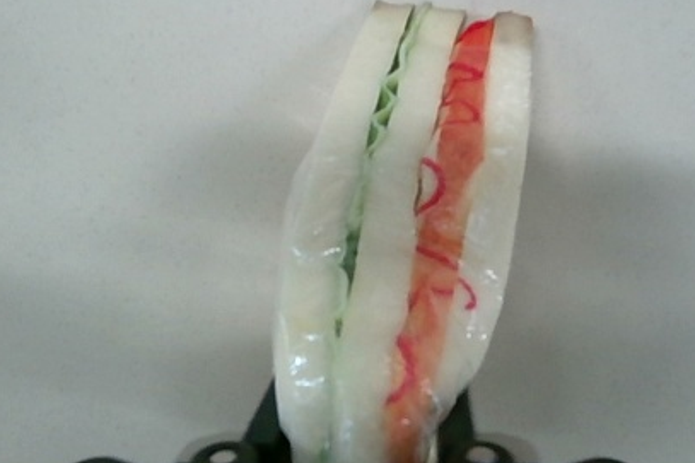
Question: How far ahead of your fingertips is the tray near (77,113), counting only the way the gripper faces in inches?
Answer: Close to 1.9 in.

Question: How should I move — left/right, up/down — so the gripper aims at the tray in inches?
Answer: 3.6 in to the left and 2.7 in up.

Question: How far are the pincers' tips from the sandwich in inches?
Answer: roughly 1.9 in

